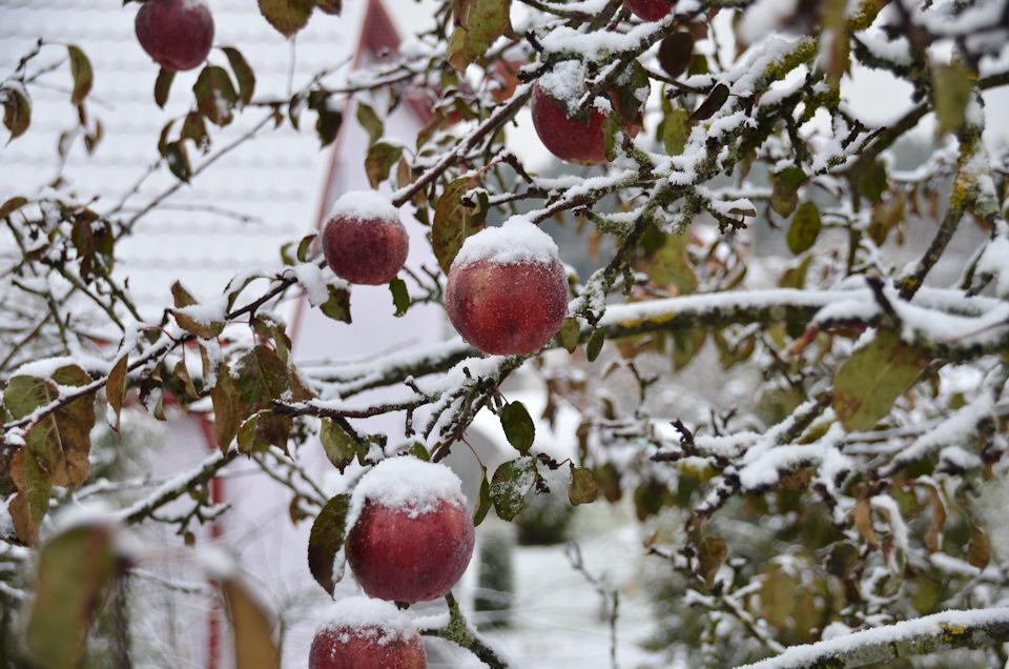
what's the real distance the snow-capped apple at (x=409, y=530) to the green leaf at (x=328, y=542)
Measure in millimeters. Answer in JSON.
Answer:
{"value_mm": 49}
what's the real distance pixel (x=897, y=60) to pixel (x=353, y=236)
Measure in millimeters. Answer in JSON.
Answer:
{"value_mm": 411}
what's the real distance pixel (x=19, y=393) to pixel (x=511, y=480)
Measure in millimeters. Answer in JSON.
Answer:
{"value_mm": 368}
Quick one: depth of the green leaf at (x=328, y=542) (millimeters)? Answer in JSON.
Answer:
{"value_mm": 598}
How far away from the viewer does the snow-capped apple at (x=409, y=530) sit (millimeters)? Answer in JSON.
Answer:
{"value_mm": 592}
